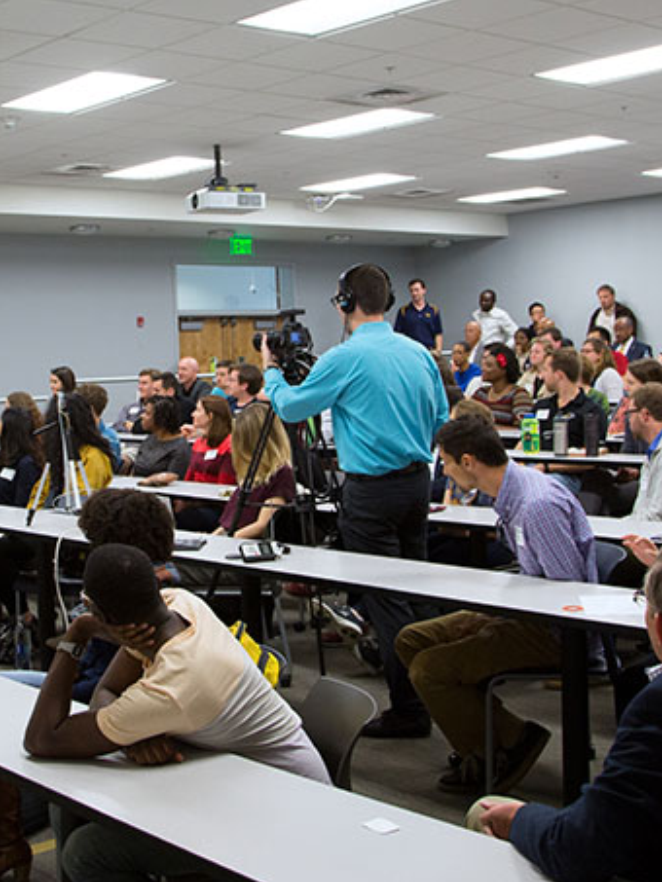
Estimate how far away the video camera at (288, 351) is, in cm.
509.4
